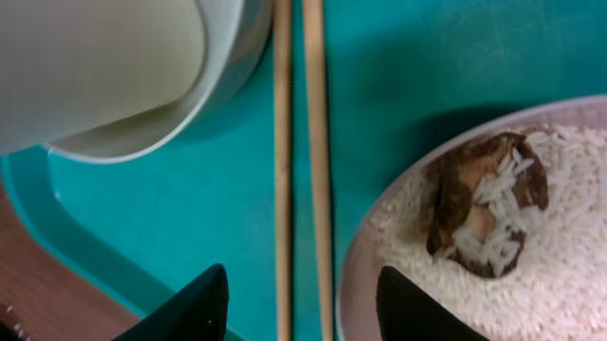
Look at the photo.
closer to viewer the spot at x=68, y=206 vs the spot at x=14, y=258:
the spot at x=68, y=206
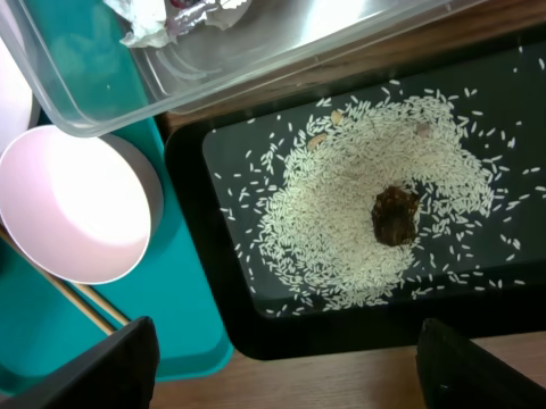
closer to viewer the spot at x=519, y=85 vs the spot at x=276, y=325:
the spot at x=519, y=85
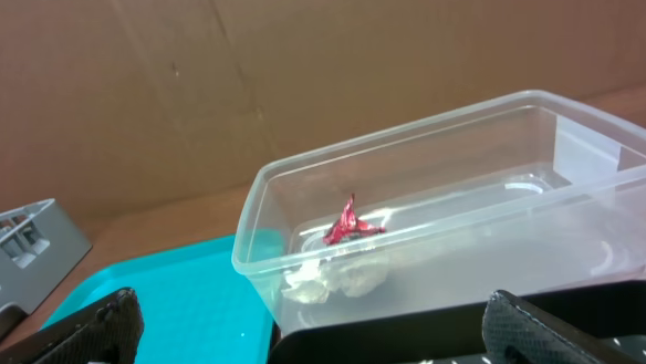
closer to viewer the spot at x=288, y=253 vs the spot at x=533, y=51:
the spot at x=288, y=253
